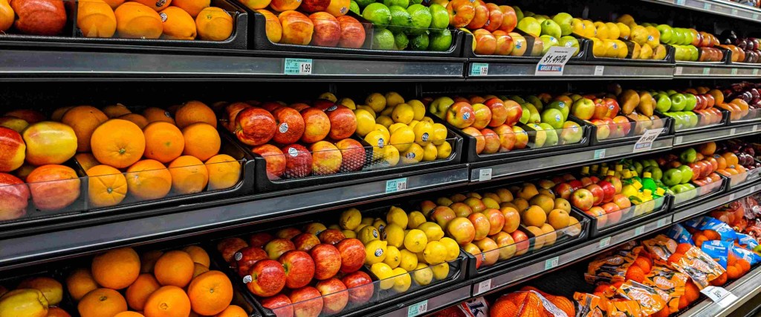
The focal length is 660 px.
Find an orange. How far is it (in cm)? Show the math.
Pixel: (117, 143)
Opposite edges: (96, 156), (141, 130)
Apparent size = √((141 − 96)² + (156 − 130)²) = 52 px
True size ≈ 7.8 cm
Depth = focal length × true size ÷ apparent size = 660 × 7.8 ÷ 52 = 99.0 cm
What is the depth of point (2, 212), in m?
0.865
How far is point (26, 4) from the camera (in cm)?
86.2
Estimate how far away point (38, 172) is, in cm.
91.7
